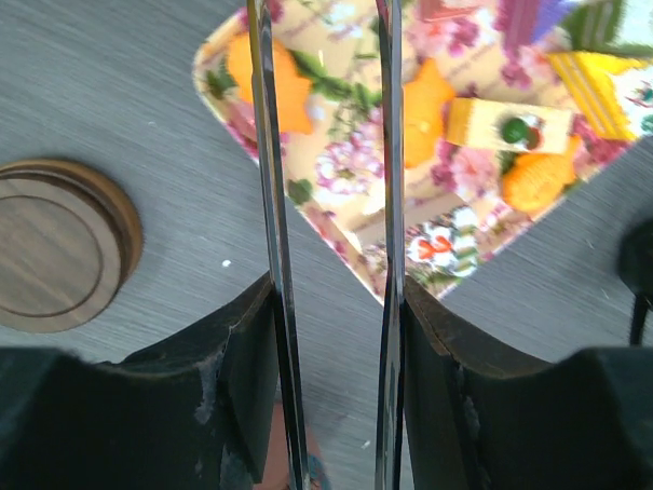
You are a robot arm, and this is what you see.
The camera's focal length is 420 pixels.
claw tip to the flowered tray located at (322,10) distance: 0.169 meters
